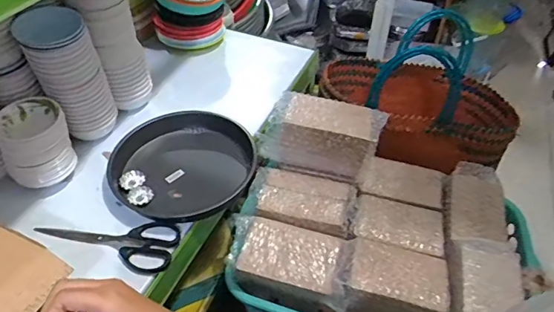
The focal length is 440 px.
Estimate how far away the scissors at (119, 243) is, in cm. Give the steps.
Opposite edges: (34, 230), (176, 224)
True size parallel to the image plane ≈ 19.2 cm
Size in the image = √((176 - 34)² + (230 - 224)²) = 142 px
Depth = focal length · true size / size in the image = 440 · 19.2 / 142 = 59.5 cm
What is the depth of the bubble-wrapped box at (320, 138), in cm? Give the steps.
Opposite edges: (262, 124), (375, 148)
True size parallel to the image plane ≈ 18.6 cm
Size in the image = √((375 - 262)² + (148 - 124)²) = 116 px
Depth = focal length · true size / size in the image = 440 · 18.6 / 116 = 70.6 cm
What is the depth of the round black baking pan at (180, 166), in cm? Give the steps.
Opposite edges: (106, 167), (256, 167)
True size parallel to the image plane ≈ 22.7 cm
Size in the image = 256 - 106 = 150 px
Depth = focal length · true size / size in the image = 440 · 22.7 / 150 = 66.6 cm
